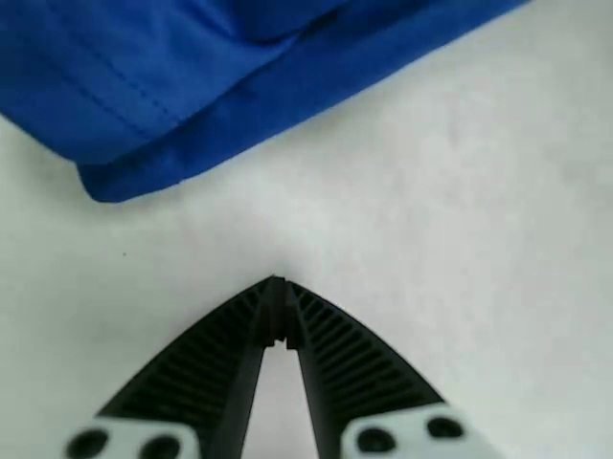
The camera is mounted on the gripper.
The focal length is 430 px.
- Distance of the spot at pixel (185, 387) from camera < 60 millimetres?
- no
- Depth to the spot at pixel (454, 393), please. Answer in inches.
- Around 5.0 inches.
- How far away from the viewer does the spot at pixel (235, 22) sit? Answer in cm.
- Roughly 9.9 centimetres.
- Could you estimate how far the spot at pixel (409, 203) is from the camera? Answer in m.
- Somewhere near 0.113 metres.
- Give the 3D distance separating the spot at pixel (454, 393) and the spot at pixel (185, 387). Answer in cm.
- Approximately 8.0 centimetres.
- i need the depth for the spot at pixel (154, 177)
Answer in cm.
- The spot at pixel (154, 177) sits about 11.2 centimetres away.
